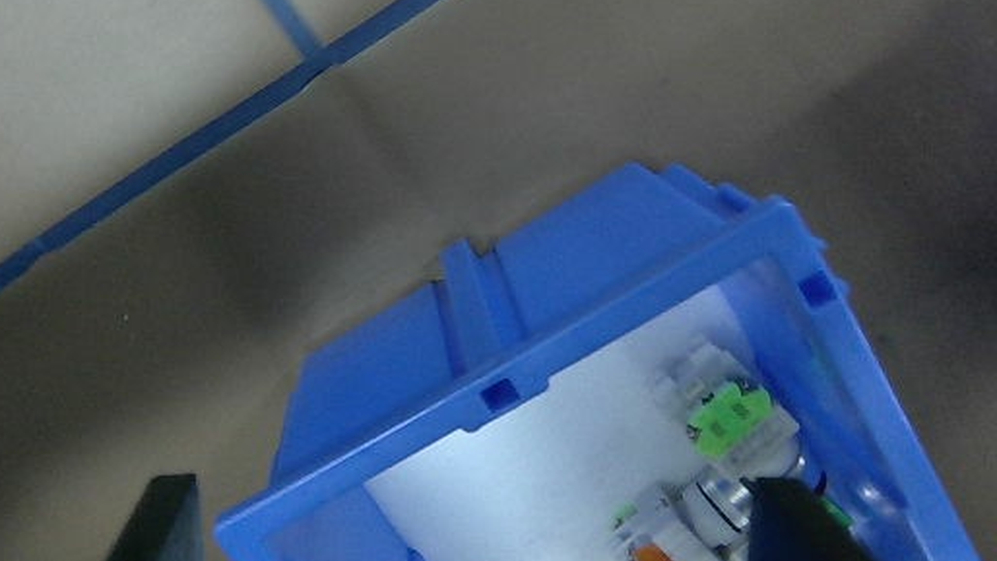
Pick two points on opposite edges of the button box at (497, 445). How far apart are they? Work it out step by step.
Physical size ~ 19.0 cm
Edges: (266, 490), (883, 372)
Apparent size = sqrt((883 - 266)**2 + (490 - 372)**2) = 628 px
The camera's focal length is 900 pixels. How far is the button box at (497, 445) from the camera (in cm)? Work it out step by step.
Distance = focal length * physical size / apparent size = 900 * 19.0 / 628 = 27.2 cm
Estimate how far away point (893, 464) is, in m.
0.27
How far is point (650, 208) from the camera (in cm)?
33.4
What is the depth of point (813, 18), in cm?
37.6
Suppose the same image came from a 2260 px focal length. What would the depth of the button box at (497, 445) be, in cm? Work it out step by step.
Distance = focal length * physical size / apparent size = 2260 * 19.0 / 628 = 68.4 cm
